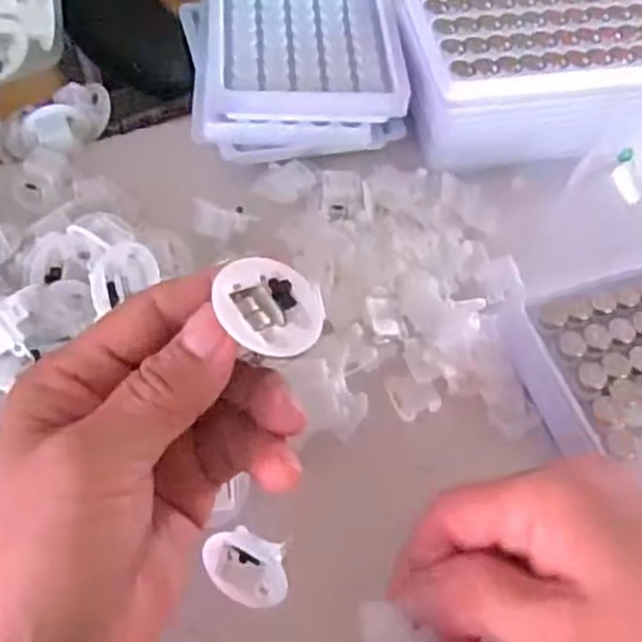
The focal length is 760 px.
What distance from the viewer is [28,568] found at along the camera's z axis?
0.186 metres

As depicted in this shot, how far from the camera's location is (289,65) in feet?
1.234

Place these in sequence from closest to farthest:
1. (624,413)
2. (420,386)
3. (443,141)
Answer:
(624,413), (420,386), (443,141)

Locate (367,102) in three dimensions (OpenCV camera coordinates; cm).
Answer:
(2.3, -10.8, 37.3)

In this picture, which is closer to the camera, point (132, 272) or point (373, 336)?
point (132, 272)

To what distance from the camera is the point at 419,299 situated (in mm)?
342

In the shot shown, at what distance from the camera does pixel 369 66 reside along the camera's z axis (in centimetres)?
38.1

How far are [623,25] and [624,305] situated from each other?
0.157 m

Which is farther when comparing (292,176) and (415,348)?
(292,176)

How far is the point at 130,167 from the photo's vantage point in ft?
1.587

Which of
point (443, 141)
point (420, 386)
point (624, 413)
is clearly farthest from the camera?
point (443, 141)

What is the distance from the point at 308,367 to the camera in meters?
0.320

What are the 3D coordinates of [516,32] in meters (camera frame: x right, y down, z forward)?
(0.096, -0.141, 0.369)

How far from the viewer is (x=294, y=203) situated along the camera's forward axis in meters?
0.376

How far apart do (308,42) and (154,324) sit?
221 millimetres

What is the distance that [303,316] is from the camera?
220 mm

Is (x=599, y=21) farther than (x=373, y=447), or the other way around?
(x=599, y=21)

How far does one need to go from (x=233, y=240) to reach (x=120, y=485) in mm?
178

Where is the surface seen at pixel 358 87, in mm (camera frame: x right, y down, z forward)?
(18, -115, 371)

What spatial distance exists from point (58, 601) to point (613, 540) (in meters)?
0.144

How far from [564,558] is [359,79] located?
25.4cm

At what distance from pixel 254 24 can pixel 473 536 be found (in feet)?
0.934

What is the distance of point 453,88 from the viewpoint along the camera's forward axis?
350 millimetres
